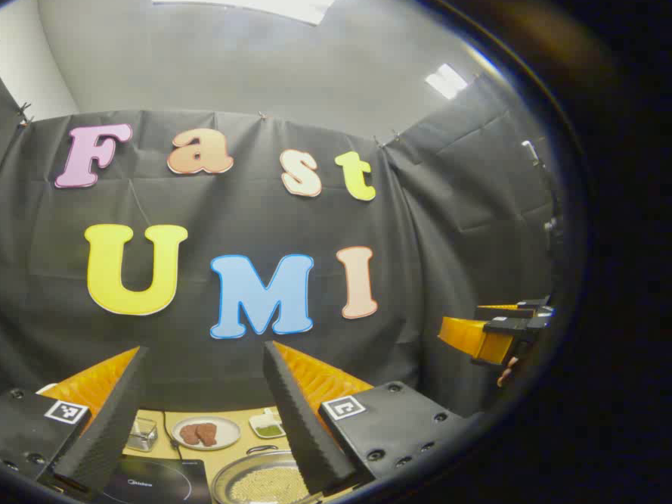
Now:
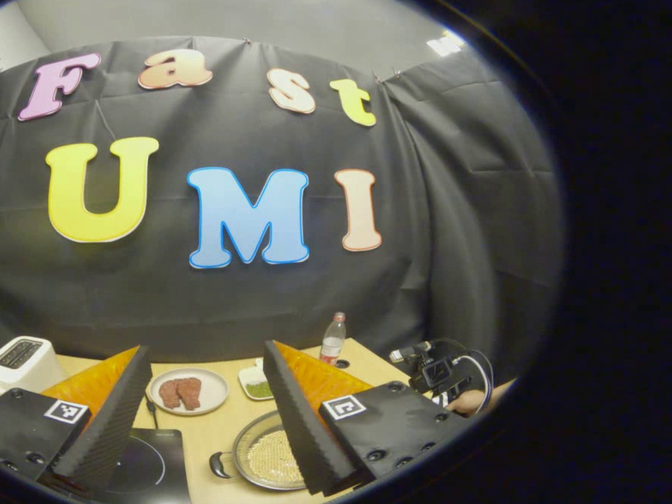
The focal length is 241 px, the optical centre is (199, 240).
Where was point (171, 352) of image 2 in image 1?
[191, 403]
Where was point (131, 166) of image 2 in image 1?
[164, 253]
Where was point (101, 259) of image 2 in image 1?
[132, 326]
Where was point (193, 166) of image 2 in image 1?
[216, 253]
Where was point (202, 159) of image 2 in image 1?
[223, 244]
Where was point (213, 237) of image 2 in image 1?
[231, 313]
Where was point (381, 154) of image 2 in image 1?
[379, 226]
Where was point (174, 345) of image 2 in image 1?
[194, 398]
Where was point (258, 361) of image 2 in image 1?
[266, 408]
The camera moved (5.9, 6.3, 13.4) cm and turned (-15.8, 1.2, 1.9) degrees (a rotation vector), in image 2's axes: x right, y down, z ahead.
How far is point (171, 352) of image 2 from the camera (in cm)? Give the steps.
Same point in image 1: (191, 403)
Lens distortion: too large to triangulate
Estimated depth ≈ 69.0 cm
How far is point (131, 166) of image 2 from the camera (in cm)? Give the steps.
Same point in image 1: (164, 253)
Lens distortion: too large to triangulate
Estimated depth ≈ 67.7 cm
